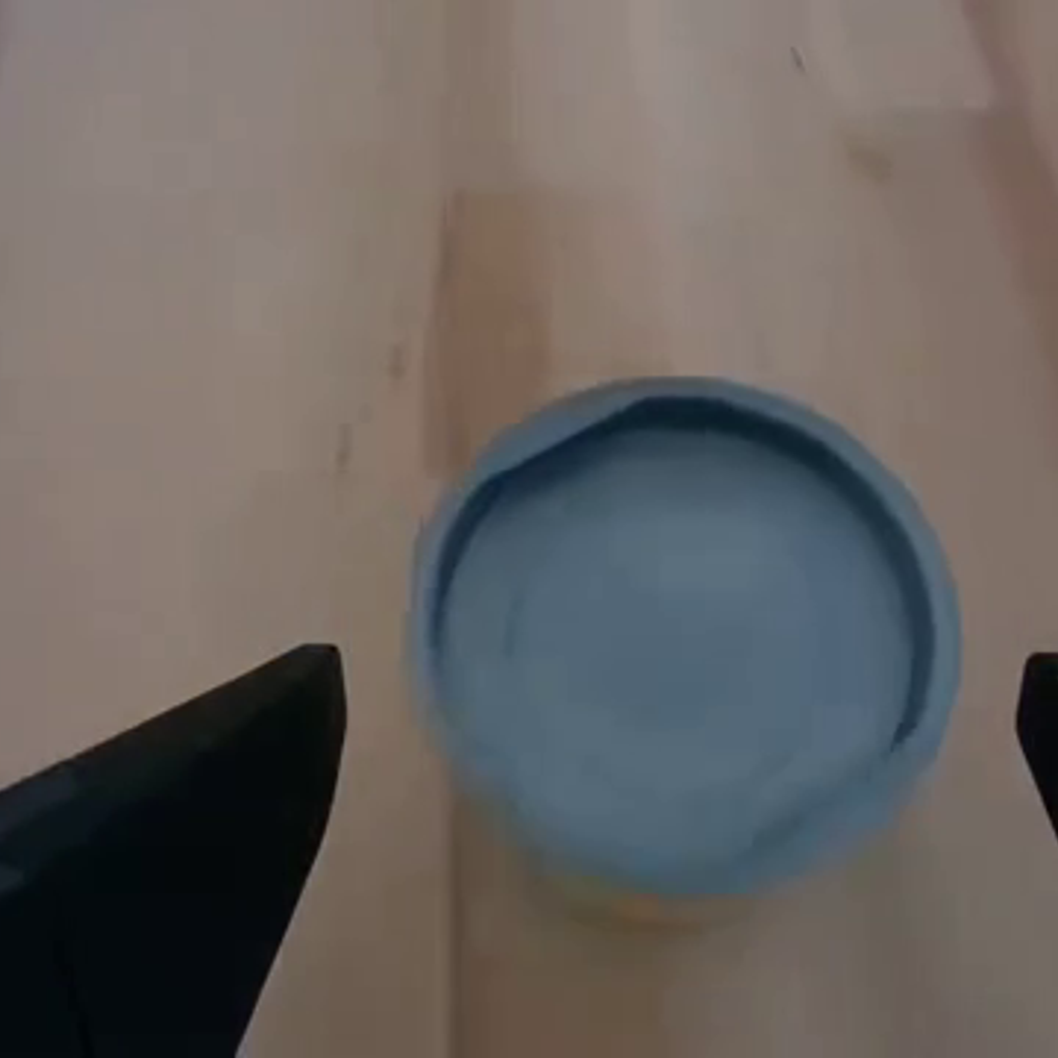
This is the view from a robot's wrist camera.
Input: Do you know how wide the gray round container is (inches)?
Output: about 2.5 inches
